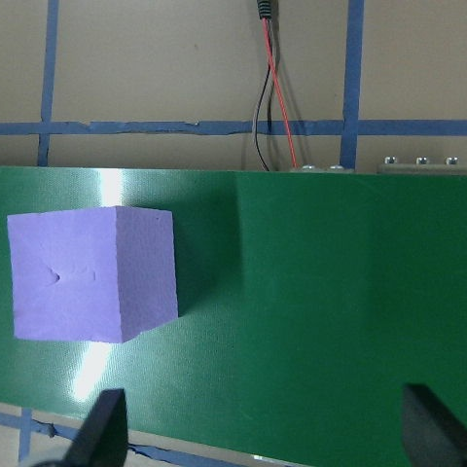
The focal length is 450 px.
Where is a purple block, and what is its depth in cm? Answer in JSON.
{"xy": [94, 276], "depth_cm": 20.1}
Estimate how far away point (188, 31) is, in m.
0.329
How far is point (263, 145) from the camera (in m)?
0.313
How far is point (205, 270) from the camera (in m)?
0.252
